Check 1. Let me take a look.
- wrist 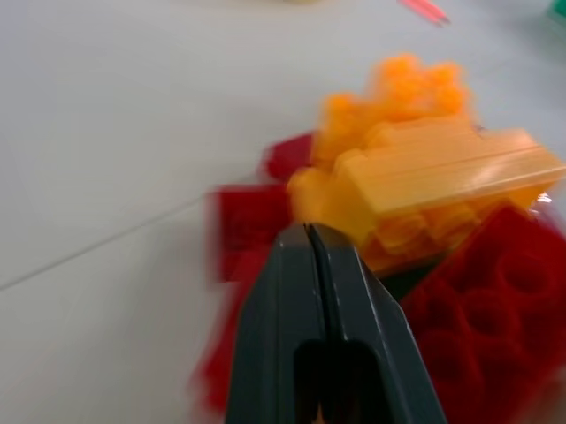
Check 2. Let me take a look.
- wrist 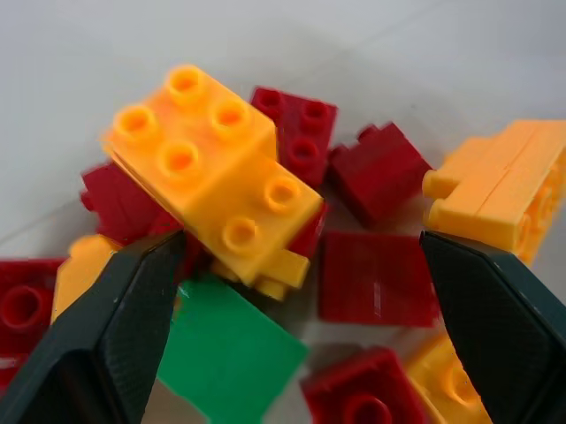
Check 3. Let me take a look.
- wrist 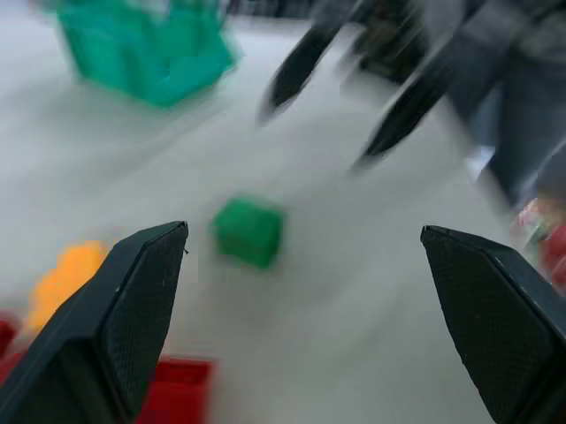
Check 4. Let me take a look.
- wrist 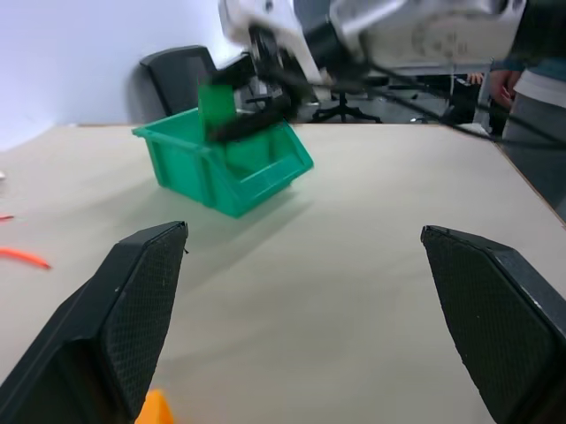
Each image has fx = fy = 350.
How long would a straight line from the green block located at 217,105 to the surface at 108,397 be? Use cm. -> 28.9
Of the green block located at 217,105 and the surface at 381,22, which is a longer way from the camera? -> green block located at 217,105
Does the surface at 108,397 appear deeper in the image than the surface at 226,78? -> Nope
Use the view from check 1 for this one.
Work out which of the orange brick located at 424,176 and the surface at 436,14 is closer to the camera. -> orange brick located at 424,176
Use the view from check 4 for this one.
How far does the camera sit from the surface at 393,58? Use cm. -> 27.8
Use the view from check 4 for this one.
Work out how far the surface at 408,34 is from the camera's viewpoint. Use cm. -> 26.1
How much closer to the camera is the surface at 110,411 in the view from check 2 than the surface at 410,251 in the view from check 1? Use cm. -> 4.0
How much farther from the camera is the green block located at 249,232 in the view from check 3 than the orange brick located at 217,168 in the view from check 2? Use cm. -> 13.7
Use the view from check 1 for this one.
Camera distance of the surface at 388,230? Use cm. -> 9.2
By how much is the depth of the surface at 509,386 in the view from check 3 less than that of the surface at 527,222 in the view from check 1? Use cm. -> 3.3
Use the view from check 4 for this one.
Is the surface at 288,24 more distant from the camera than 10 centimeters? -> Yep
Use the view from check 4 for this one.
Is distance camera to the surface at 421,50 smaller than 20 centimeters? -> Nope
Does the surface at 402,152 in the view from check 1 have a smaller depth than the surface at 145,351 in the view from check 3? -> Nope
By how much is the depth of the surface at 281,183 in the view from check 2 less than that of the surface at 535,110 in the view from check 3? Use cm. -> 73.8
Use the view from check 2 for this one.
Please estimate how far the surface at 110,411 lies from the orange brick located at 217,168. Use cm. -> 5.5
